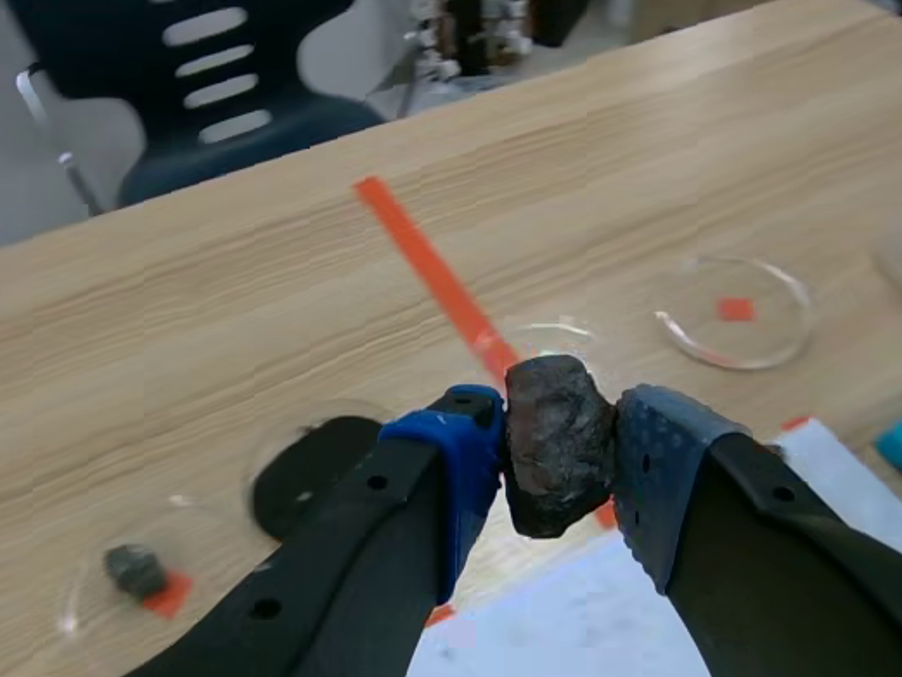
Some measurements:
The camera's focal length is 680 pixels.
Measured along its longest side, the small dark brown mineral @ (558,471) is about 3.7 centimetres.
